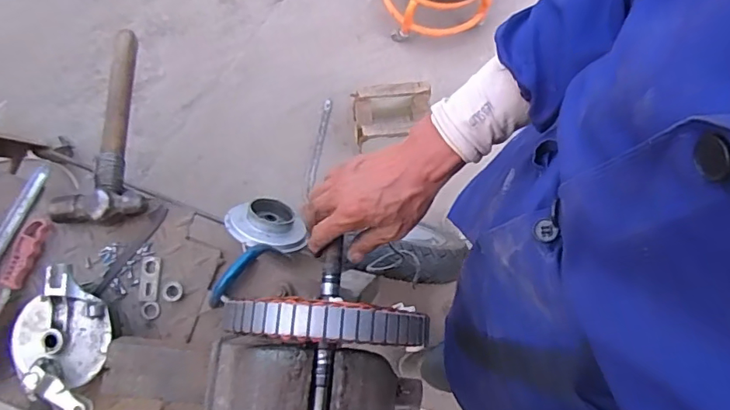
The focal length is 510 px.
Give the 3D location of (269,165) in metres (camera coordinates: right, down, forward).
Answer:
(-0.287, -0.118, 1.541)

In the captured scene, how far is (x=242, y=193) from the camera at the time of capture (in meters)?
1.53

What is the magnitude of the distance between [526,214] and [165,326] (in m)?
0.52

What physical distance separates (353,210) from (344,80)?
1.17 meters

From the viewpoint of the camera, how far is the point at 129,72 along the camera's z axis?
30.61 inches

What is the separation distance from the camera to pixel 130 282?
0.70m

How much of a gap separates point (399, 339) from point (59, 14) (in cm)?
184.9

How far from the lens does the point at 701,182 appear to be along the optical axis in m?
0.20

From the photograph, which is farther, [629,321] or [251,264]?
[251,264]

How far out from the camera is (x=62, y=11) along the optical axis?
1.75 m

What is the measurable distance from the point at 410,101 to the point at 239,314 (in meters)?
1.06

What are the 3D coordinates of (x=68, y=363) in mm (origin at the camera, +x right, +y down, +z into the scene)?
(-369, 197, 637)

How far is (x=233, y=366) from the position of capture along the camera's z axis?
53.9 centimetres

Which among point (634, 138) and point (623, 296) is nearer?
point (634, 138)

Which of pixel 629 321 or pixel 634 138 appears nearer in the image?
pixel 634 138

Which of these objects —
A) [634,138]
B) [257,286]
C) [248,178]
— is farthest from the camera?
[248,178]

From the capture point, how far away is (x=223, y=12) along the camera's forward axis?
166.0 centimetres

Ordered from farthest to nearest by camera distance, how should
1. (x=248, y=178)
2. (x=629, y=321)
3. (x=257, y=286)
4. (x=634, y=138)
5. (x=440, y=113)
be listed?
(x=248, y=178)
(x=257, y=286)
(x=440, y=113)
(x=629, y=321)
(x=634, y=138)

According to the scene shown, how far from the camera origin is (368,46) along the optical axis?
5.341 ft

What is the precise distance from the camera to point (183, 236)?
28.31 inches

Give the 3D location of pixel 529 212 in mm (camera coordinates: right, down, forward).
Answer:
(128, 6, 399)

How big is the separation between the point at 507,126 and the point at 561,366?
19.9cm

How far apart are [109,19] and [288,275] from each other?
4.889 feet
